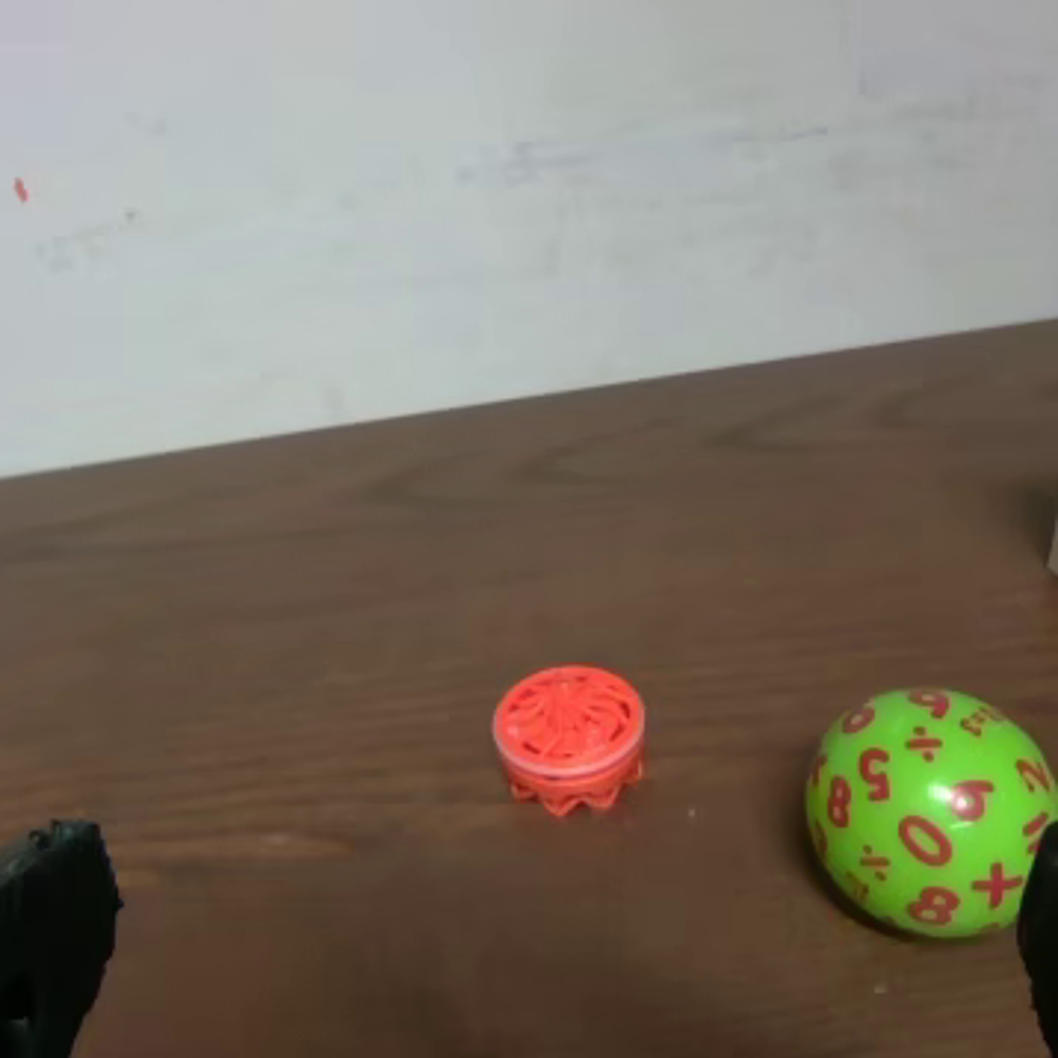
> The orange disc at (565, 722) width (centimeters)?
Just about 4.9 centimeters.
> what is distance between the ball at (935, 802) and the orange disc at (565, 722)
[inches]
approx 4.9 inches
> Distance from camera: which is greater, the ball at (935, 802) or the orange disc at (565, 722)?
The orange disc is more distant.
